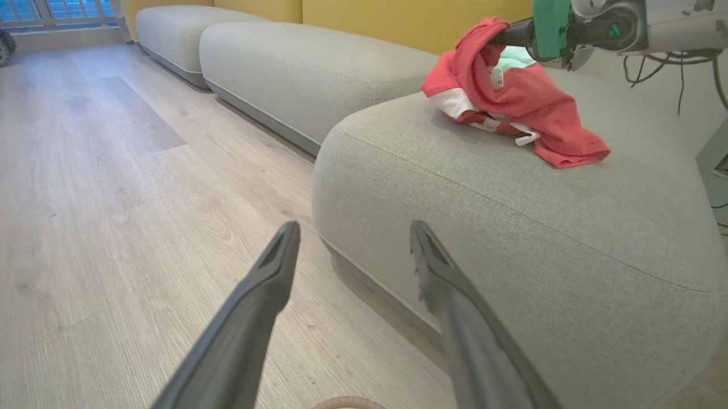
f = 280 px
**Tell me how far into the scene the seat at (511, 238) sits, measured from the camera.**
Approx. 30.8 cm

**Tell me how far into the scene the surface at (169, 85) sits, measured from the camera.**
Approx. 161.8 cm

**Tell me how far into the scene the surface at (322, 285) sits, measured from the camera.**
Approx. 60.9 cm

**Tell me how far into the scene the surface at (191, 71) sits, measured from the camera.**
Approx. 149.3 cm

